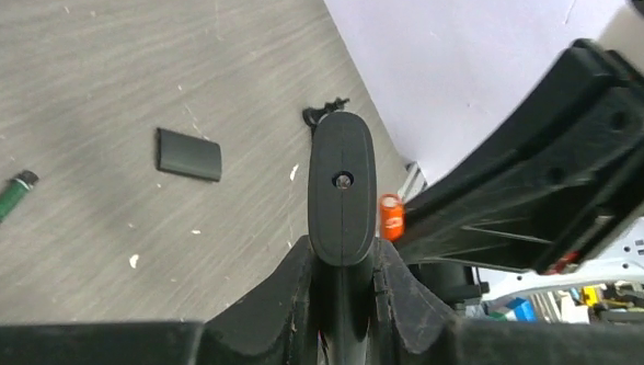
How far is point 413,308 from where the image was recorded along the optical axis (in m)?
0.09

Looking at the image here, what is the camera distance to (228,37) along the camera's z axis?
1.742 ft

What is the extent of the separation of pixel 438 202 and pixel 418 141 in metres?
0.62

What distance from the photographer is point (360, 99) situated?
751mm

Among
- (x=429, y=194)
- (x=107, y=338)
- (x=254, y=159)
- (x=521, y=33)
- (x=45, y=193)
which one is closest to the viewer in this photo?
(x=107, y=338)

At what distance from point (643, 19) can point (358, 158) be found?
0.539ft

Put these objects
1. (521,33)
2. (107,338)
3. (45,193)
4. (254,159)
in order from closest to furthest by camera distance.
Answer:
(107,338) → (45,193) → (254,159) → (521,33)

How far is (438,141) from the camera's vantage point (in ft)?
2.66

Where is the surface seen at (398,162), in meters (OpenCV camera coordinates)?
(0.131, -0.033, 0.800)

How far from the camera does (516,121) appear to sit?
8.38 inches

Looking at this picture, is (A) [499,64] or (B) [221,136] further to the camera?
(A) [499,64]

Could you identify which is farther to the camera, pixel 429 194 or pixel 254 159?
pixel 254 159

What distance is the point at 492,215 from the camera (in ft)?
0.70

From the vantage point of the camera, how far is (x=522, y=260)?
0.759ft

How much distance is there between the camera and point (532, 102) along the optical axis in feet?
0.69

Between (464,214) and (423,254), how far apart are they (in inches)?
1.15

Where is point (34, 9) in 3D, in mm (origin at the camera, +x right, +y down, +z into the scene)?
(-211, -128, 360)

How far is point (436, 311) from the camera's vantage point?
0.09m

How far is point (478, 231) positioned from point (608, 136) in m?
0.07

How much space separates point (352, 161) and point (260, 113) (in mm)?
453

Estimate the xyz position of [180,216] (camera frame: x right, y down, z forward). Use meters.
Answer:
(-0.121, 0.029, 0.413)

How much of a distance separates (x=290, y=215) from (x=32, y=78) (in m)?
0.28

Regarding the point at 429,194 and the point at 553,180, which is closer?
the point at 553,180
